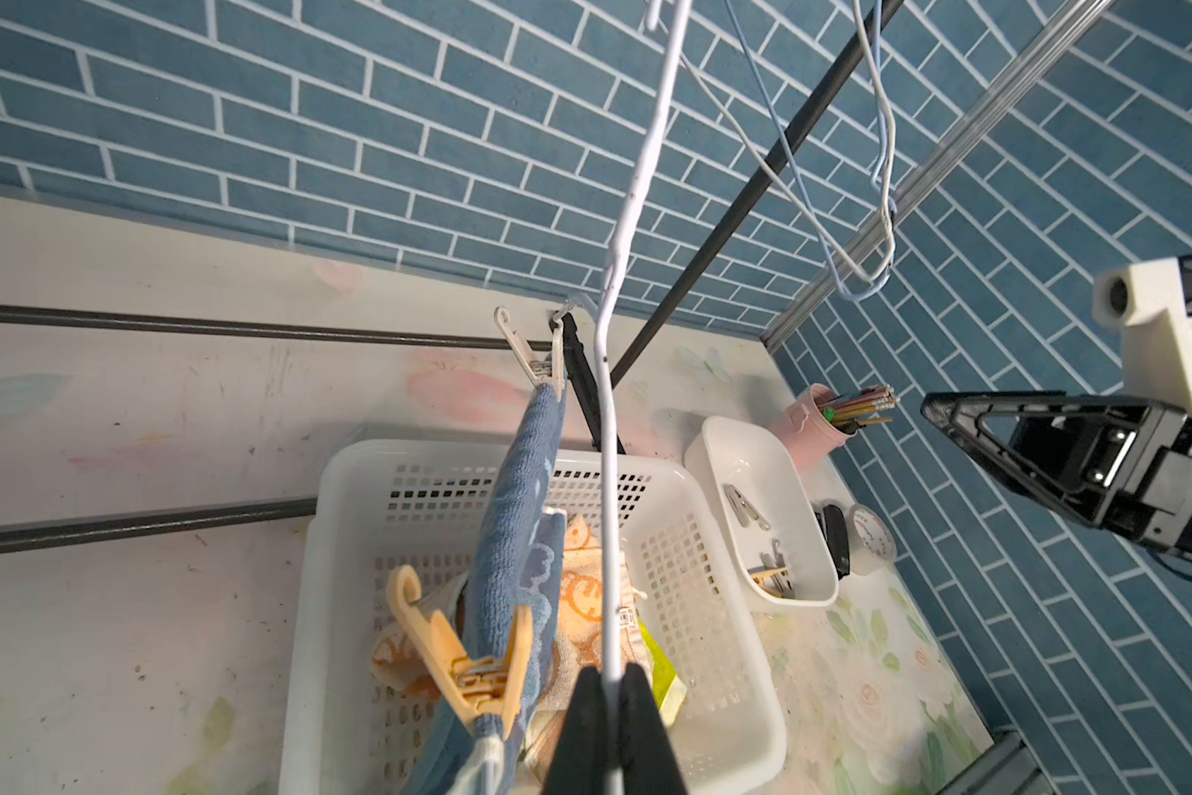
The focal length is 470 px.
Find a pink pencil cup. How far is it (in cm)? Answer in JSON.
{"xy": [807, 434], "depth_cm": 72.3}
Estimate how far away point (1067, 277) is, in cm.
66.0
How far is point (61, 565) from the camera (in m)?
0.310
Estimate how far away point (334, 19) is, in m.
0.419
